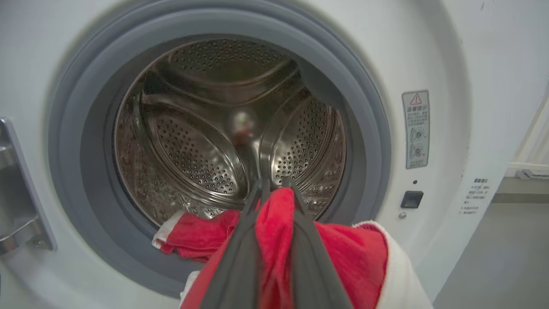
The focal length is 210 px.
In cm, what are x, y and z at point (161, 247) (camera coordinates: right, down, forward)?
(-15.8, 11.5, 28.6)

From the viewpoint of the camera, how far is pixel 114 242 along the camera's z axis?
256 mm

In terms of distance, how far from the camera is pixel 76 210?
0.224 metres

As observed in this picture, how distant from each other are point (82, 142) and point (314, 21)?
0.838ft

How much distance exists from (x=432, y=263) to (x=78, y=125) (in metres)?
0.418

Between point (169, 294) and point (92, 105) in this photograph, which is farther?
point (169, 294)

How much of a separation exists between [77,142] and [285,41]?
9.02 inches

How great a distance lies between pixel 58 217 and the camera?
0.729 feet

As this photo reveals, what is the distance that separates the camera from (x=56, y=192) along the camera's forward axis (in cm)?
20.5

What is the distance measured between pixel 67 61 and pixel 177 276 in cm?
27.2

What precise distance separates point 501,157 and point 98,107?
401mm

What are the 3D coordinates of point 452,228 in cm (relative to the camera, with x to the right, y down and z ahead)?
(19.8, 7.0, 22.6)

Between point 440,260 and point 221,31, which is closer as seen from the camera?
point 221,31

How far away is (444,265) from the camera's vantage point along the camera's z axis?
24.3 centimetres

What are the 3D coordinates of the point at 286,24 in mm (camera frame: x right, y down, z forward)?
(9, -113, 164)

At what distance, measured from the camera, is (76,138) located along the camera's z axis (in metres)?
0.203

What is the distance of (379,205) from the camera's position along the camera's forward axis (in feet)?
0.770

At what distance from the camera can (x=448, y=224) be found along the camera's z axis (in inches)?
8.85

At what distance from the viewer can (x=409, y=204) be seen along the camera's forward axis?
0.225m

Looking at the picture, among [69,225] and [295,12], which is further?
[69,225]
